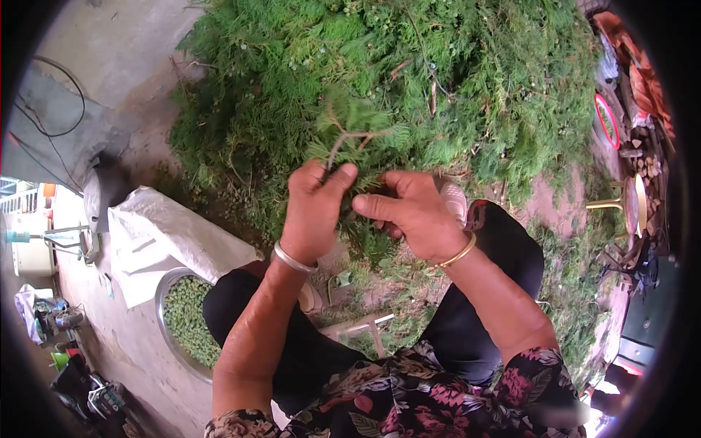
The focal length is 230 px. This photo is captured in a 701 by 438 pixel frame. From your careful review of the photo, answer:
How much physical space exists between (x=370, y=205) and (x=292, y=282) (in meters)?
0.114

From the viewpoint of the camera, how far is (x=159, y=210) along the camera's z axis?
22.57 inches

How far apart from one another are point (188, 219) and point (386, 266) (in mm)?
658

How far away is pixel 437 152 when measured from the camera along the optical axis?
0.644 meters

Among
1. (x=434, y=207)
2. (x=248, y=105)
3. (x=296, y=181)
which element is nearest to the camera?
(x=434, y=207)

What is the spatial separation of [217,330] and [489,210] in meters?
0.557

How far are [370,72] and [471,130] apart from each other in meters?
0.327

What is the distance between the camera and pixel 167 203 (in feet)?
2.007

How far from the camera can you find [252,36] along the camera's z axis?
441 mm

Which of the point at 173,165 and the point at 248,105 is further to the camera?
the point at 173,165

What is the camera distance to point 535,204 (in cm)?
62.7

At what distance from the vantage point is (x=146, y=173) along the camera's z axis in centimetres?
80.0

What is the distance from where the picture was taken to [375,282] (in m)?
0.672

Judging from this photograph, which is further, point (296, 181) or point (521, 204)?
point (521, 204)

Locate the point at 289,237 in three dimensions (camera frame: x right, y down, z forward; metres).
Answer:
(-0.053, 0.027, 0.225)

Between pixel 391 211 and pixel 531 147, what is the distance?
640mm

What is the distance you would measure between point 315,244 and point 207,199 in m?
0.699

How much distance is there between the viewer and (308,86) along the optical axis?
504 millimetres

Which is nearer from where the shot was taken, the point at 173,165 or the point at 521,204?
the point at 521,204

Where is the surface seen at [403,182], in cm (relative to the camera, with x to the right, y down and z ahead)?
(6.8, -2.9, 23.5)

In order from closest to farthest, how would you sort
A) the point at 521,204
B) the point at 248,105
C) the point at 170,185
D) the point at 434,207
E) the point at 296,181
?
1. the point at 434,207
2. the point at 296,181
3. the point at 248,105
4. the point at 521,204
5. the point at 170,185

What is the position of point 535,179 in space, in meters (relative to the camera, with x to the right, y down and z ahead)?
(0.758, -0.121, 0.627)

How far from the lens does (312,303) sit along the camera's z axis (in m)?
0.599
